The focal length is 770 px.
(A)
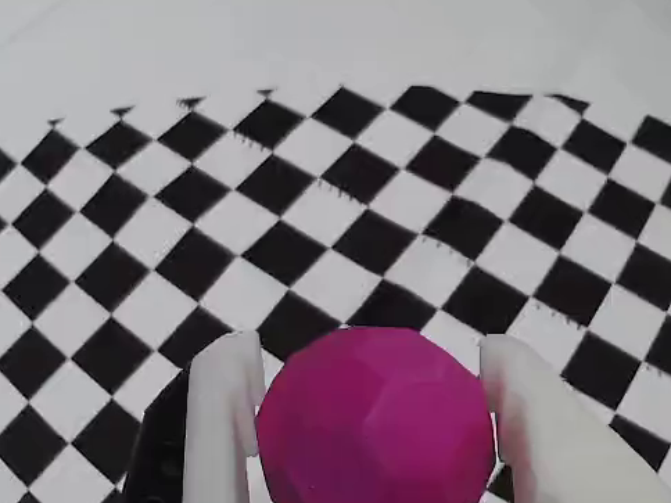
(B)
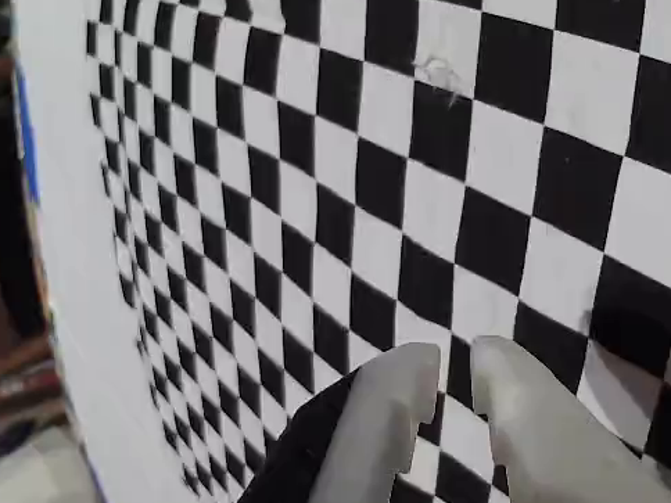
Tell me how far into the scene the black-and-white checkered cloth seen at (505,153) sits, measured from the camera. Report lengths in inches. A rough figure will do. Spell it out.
six inches
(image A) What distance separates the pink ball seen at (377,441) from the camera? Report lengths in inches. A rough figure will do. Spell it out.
four inches
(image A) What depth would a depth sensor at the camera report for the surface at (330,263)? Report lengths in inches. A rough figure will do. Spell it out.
nine inches
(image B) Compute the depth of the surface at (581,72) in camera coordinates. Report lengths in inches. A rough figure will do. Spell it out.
five inches
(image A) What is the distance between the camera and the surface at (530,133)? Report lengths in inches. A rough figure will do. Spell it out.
ten inches
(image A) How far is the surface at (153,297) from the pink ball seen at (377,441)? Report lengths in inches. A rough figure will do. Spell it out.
six inches
